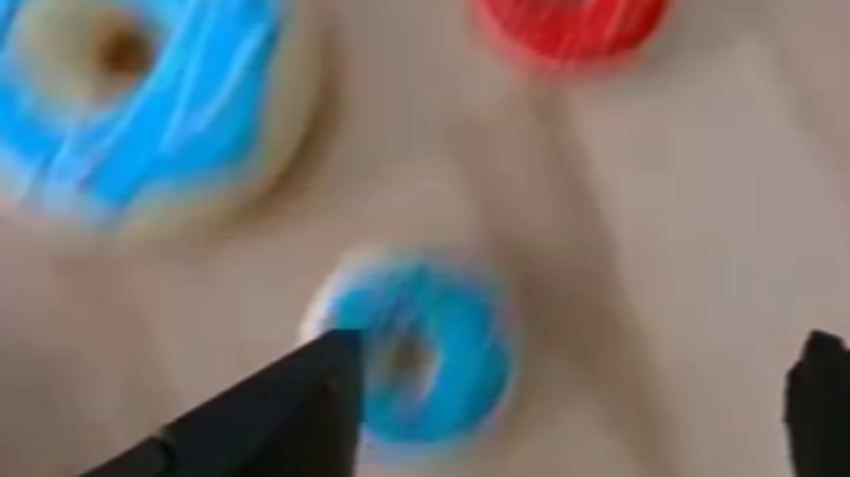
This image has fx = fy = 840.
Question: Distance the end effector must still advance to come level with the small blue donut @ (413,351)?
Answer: 0.069m

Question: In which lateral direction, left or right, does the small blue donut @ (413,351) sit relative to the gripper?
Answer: left

